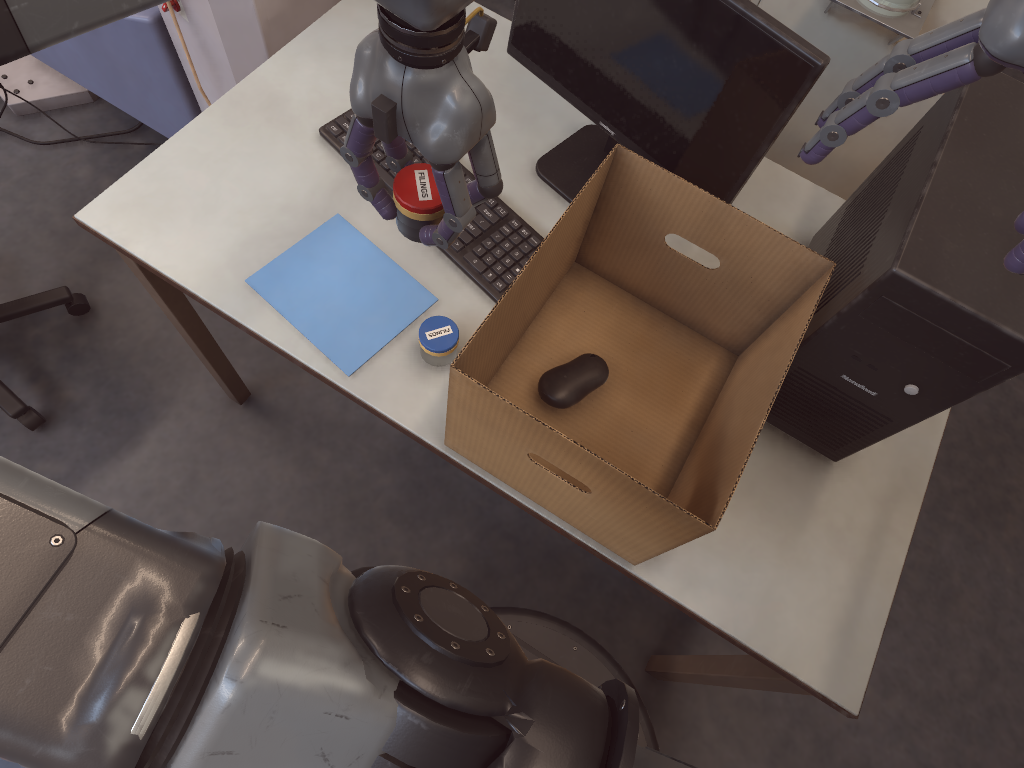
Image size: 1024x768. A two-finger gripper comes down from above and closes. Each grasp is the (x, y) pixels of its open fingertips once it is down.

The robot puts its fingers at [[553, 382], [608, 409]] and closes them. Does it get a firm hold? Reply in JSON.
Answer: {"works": false, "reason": "finger_hits_object"}

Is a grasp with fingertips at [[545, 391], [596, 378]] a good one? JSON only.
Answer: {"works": false, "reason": "too_narrow"}

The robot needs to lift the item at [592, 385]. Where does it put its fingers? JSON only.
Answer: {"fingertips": [[555, 362], [587, 407]]}

